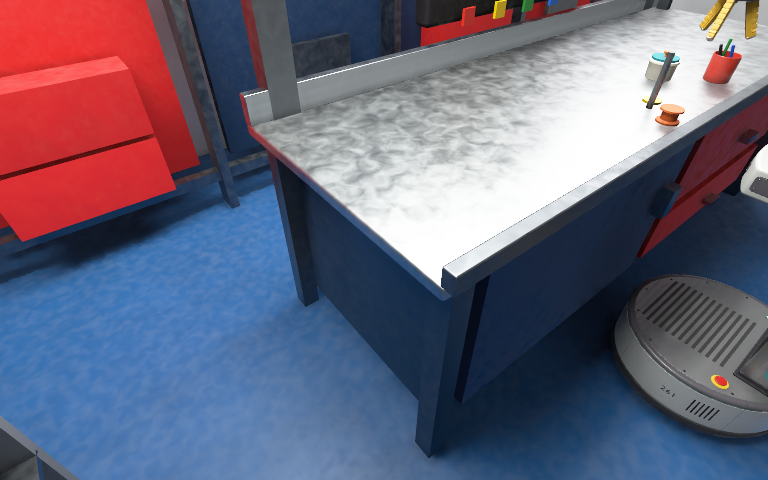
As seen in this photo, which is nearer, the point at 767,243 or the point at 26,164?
the point at 26,164

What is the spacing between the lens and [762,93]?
4.715 feet

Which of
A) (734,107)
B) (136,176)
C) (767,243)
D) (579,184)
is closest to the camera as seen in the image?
(579,184)

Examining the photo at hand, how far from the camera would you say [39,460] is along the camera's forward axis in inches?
43.27

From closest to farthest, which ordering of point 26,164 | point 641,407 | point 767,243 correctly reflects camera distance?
point 641,407, point 26,164, point 767,243

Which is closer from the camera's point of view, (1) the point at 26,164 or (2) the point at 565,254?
(2) the point at 565,254

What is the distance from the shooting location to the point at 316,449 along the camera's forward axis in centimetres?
141.8

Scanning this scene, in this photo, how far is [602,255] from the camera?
1500 mm

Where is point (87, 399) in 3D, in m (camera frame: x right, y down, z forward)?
(-1.098, 0.591, 1.560)

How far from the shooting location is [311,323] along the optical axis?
1818 mm

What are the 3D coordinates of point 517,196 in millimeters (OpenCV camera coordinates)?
(328, -107, 1035)

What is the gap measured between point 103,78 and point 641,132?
6.409 feet

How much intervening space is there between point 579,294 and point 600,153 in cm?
60.9

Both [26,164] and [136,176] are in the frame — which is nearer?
[26,164]

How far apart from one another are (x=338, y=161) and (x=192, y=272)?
1261mm

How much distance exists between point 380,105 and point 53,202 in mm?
1452

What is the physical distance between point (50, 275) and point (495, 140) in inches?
85.17

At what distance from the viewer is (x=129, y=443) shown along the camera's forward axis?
1.437 meters

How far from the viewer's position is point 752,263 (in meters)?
2.077

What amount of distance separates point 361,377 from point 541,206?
0.982m

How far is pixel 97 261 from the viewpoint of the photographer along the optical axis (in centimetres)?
212.4

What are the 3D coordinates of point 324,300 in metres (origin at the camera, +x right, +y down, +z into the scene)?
(-0.271, 0.275, 1.917)

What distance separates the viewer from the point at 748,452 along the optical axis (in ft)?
4.591
